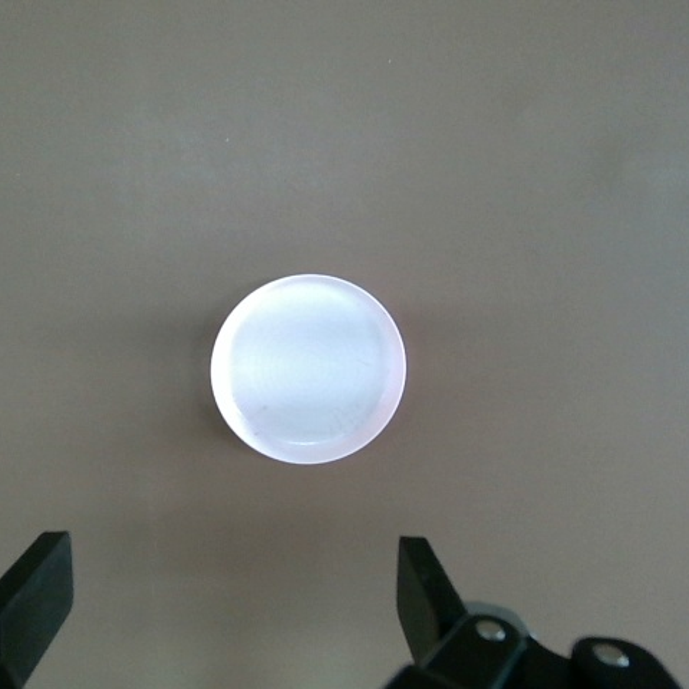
The approach-axis offset between the TCP and the white plate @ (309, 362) is 380 millimetres.
The white plate lies to the gripper's right.
